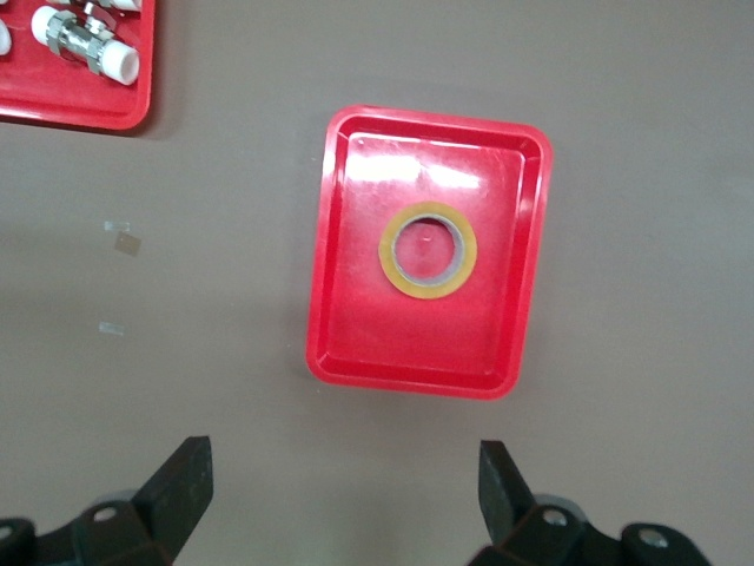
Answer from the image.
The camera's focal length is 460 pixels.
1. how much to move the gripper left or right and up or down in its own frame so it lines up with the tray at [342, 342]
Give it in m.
0.033 to the left and 0.062 down
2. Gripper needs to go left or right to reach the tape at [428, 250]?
right
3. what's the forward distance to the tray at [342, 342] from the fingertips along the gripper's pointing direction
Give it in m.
0.414
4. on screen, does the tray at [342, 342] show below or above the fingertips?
above
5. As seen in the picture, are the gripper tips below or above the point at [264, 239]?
below
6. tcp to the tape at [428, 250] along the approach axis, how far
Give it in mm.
413
